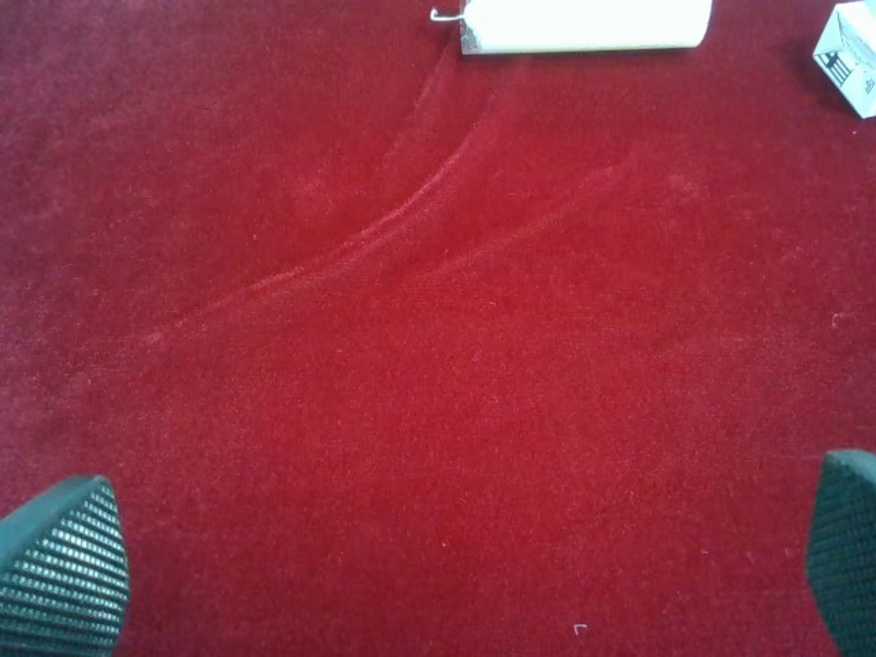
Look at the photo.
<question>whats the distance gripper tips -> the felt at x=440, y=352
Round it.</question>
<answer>0.30 m</answer>
